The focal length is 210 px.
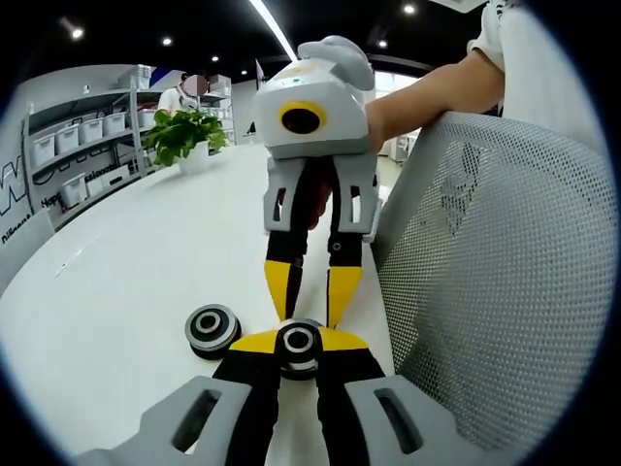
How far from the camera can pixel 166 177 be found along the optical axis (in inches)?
30.96

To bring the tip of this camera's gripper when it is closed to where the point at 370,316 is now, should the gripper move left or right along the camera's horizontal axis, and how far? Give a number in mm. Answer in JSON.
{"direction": "right", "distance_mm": 49}

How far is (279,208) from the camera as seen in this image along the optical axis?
0.175 m

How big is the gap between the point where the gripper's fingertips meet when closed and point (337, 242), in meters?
0.060

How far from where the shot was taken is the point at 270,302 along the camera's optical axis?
17.3 cm

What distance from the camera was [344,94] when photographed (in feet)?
0.302

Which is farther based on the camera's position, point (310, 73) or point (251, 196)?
point (251, 196)

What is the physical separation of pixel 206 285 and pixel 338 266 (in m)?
0.140

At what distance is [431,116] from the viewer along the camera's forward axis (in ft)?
0.600

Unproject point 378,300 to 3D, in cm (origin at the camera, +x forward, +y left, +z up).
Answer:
(16.8, -6.4, -5.7)

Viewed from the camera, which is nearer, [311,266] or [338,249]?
[338,249]

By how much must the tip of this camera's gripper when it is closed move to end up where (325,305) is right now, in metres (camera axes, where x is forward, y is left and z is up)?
(0.054, -0.013, 0.000)

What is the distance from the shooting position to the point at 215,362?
0.119 m

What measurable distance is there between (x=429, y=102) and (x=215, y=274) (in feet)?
1.027

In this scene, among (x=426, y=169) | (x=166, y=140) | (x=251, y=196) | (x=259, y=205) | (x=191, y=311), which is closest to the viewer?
(x=191, y=311)

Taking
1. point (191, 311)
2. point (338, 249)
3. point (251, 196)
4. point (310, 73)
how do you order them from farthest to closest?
point (251, 196), point (191, 311), point (338, 249), point (310, 73)

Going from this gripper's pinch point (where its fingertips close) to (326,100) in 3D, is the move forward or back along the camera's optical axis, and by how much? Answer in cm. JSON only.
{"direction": "back", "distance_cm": 2.1}

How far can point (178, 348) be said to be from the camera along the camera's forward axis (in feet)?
0.407

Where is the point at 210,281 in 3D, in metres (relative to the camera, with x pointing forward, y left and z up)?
(0.196, 0.101, -0.047)

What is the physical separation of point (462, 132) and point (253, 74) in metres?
5.893

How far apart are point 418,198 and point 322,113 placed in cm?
15.4

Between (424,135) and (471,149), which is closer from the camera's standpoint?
(471,149)

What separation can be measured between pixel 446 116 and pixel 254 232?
0.293 metres

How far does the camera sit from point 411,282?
0.566 ft

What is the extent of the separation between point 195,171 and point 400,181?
2.529 ft

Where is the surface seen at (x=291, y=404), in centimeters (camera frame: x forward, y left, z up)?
(9.5, 0.9, -10.3)

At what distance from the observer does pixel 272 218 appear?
154 mm
